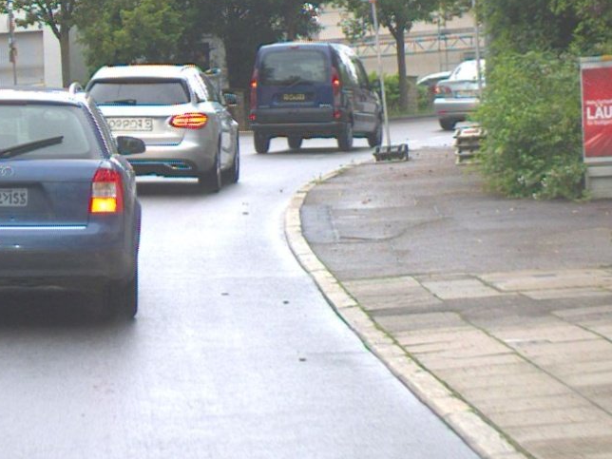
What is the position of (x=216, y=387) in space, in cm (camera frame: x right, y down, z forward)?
(-44, 76, 1581)

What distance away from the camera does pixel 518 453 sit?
43.0 feet

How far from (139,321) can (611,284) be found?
3.32 m

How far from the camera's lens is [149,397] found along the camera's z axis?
50.6ft

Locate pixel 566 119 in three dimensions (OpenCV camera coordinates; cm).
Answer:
(248, -105, 3126)

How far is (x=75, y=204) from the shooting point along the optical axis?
18.9 m

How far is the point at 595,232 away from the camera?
86.7 ft

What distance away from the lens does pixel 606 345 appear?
1689 centimetres

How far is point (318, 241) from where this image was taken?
2695cm

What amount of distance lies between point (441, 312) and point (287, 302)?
1.62 metres

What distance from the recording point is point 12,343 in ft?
58.8

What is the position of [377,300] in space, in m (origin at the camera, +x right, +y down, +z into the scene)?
(0.45, 0.45, 20.75)

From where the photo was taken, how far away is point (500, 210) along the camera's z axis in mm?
29267

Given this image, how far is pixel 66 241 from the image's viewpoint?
1886 cm
